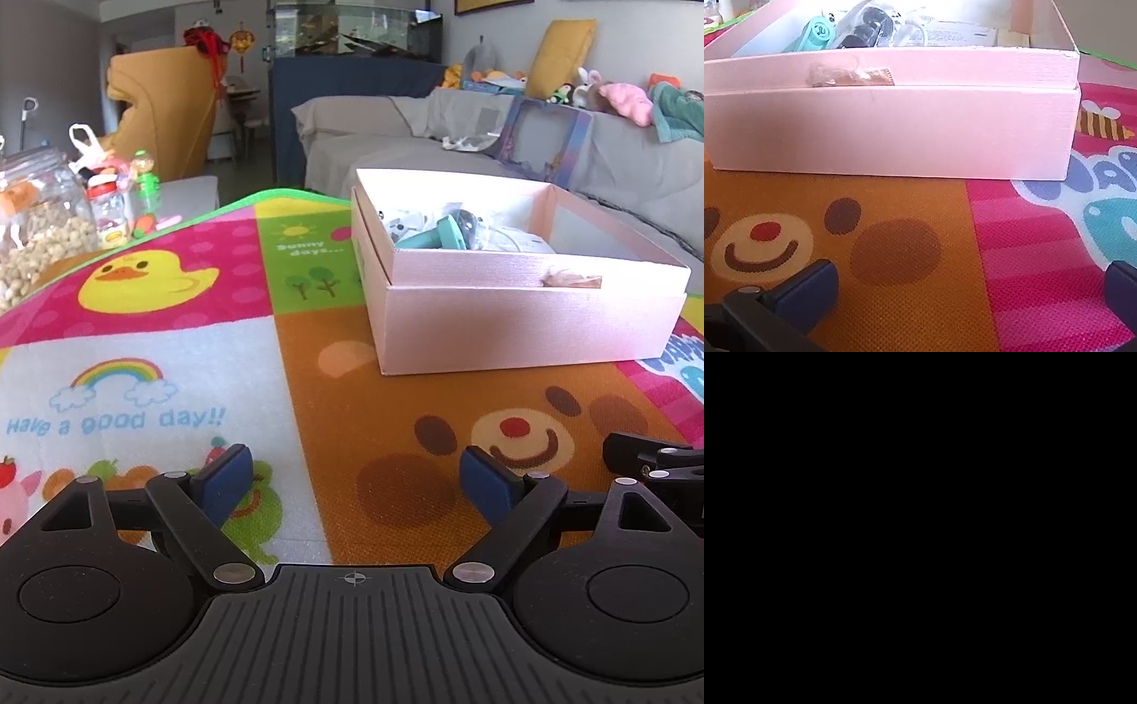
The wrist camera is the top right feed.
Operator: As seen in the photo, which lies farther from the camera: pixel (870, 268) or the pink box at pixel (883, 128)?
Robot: That's the pink box at pixel (883, 128).
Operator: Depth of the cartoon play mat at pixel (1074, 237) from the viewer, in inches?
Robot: Close to 6 in.
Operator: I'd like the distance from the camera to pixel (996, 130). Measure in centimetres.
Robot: The depth is 18 cm.
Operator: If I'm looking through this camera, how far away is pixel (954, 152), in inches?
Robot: Depth: 7 in.
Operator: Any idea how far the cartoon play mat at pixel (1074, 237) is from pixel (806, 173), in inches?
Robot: Around 5 in, point to point.
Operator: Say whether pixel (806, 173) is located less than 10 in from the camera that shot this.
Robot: Yep.
